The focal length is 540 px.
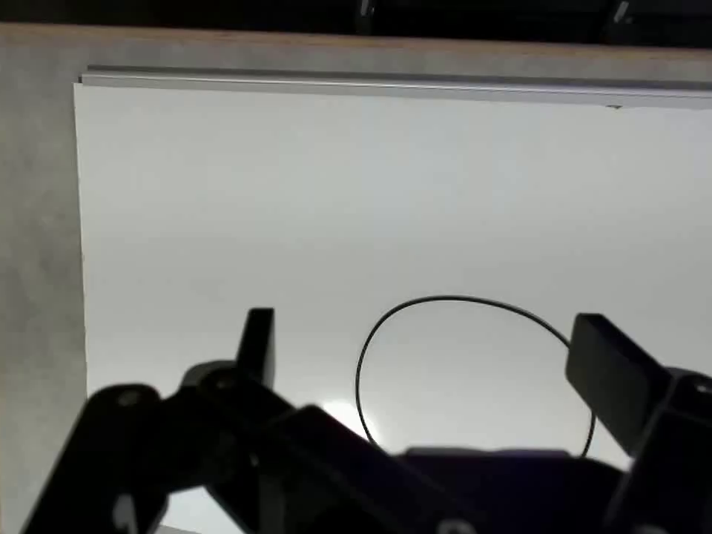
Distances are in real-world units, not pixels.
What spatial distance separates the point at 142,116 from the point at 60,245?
217 millimetres

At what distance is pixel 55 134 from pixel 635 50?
0.670 m

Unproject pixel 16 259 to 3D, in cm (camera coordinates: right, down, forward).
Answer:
(-47.2, -1.1, 73.3)

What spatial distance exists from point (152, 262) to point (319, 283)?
22.2cm

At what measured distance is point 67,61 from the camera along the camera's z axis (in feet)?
2.171

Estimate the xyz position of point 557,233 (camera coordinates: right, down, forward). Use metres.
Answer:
(0.210, -0.035, 0.581)

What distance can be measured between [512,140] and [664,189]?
154 mm

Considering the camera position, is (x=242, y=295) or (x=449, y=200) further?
(x=242, y=295)

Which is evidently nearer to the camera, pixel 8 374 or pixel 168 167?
pixel 168 167

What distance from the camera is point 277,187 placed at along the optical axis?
2.069 ft

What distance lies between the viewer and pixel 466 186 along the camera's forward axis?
58.9 centimetres

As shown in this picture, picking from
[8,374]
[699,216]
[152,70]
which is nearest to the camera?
[699,216]

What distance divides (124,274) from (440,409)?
43.4 cm

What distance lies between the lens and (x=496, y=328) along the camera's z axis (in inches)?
24.15

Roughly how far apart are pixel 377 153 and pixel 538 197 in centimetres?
17.5

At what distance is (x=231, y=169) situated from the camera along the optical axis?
638 millimetres

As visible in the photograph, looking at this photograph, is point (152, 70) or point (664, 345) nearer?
point (664, 345)

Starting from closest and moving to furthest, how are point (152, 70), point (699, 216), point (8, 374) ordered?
point (699, 216) → point (152, 70) → point (8, 374)

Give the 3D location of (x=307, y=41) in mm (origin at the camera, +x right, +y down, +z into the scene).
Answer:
(-54, -249, 600)

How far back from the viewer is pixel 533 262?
1.940 ft

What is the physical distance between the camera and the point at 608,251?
575 millimetres

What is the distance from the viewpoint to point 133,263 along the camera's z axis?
0.690 m

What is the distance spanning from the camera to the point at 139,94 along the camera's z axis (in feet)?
2.115
